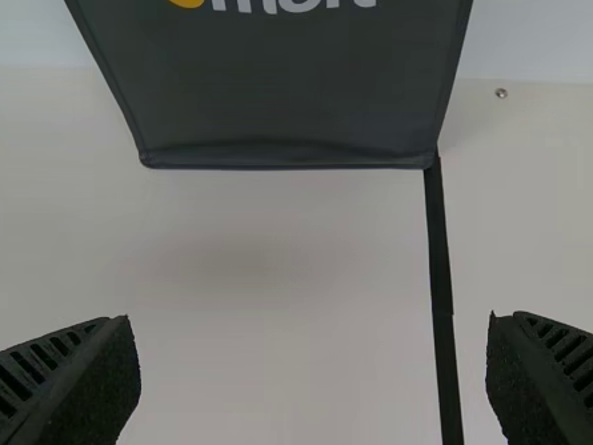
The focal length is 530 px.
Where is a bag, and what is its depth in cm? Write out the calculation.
Position in the image: (235, 72)
Opposite edges: (103, 72), (453, 72)
Apparent size = 453 - 103 = 350 px
Real size ≈ 28.8 cm
Depth = focal length · real size / apparent size = 530 · 28.8 / 350 = 43.6 cm
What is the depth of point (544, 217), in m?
0.520
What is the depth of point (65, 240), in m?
0.487
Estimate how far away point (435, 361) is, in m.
0.452
